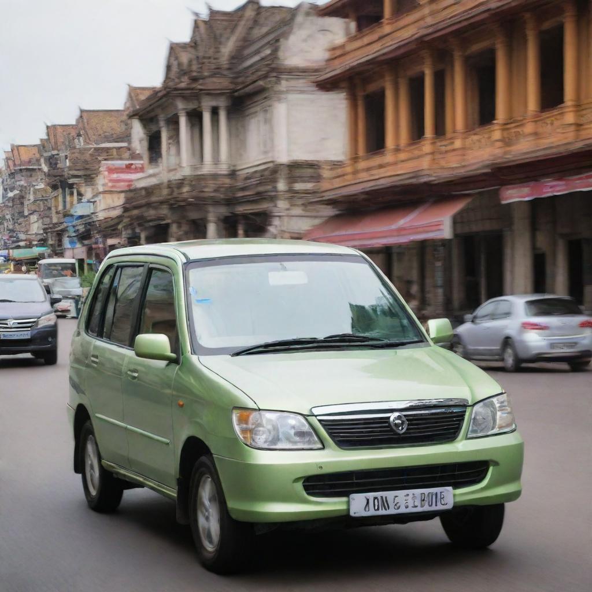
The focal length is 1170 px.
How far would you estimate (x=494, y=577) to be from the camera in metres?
5.65

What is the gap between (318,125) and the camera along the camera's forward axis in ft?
155

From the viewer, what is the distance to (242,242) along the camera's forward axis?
23.7 feet

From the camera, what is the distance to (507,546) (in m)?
6.42

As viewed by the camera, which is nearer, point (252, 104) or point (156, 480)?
point (156, 480)

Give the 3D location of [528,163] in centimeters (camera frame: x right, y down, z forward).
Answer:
(548, -313, 2770)

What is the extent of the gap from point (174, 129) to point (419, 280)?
2453 centimetres

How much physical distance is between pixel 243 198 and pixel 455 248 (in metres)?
17.5

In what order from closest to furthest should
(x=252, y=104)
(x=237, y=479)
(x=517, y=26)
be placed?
(x=237, y=479), (x=517, y=26), (x=252, y=104)

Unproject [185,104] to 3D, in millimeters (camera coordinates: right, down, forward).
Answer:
(-5168, -8946, 54781)

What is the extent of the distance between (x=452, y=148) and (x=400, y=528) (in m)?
26.1

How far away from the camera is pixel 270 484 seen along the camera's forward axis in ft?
17.7

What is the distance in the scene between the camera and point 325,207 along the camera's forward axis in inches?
1873

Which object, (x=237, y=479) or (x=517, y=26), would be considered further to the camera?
(x=517, y=26)

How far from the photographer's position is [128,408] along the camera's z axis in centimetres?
703

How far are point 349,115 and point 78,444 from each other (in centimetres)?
3318

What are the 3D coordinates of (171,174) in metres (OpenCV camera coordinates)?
(-6.00, -5.86, 56.75)

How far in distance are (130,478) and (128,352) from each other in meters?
0.77

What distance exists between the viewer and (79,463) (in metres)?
8.36

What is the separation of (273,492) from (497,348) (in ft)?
56.6

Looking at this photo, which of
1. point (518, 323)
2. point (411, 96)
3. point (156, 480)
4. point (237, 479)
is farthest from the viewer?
point (411, 96)

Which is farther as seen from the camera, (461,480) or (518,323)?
(518,323)

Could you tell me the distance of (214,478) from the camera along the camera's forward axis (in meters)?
5.71
